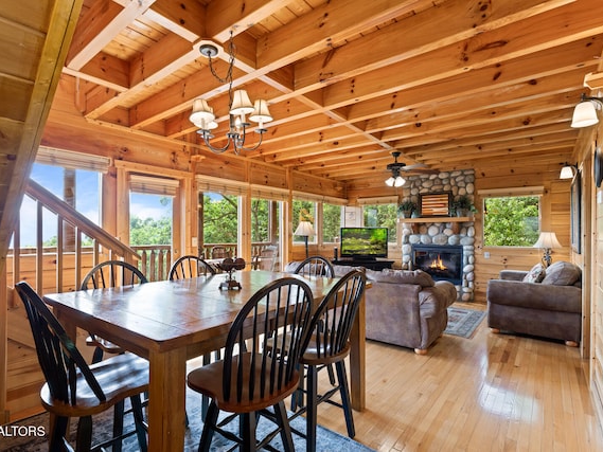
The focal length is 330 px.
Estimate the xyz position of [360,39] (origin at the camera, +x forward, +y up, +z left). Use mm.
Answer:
(2535, 1406, -444)

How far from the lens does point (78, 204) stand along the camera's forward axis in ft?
12.2

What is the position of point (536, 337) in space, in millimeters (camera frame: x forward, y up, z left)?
(4118, -1330, -2807)

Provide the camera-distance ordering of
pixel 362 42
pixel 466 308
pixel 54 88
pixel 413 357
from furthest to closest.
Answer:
pixel 466 308 > pixel 413 357 > pixel 362 42 > pixel 54 88

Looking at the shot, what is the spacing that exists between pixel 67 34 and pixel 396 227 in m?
7.24

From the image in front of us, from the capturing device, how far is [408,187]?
7351 mm

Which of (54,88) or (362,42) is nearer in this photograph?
(54,88)

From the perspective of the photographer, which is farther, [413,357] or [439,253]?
[439,253]

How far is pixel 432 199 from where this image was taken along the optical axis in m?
6.96

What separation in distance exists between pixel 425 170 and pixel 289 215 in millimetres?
2611

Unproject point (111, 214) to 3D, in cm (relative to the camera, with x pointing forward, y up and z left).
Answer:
(387, 14, 226)

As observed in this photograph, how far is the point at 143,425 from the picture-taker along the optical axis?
1645 mm

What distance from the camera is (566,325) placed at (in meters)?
3.75

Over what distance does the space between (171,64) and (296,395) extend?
8.41 feet

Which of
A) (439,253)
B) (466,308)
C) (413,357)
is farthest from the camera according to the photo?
(439,253)

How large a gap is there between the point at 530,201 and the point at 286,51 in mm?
5917

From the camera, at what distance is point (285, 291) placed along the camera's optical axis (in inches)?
82.8

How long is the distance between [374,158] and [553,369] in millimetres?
3932

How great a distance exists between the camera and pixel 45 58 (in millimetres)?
1214

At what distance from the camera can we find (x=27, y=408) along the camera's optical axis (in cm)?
226

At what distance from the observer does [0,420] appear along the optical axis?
2084 millimetres

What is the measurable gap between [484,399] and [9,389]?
3409 mm
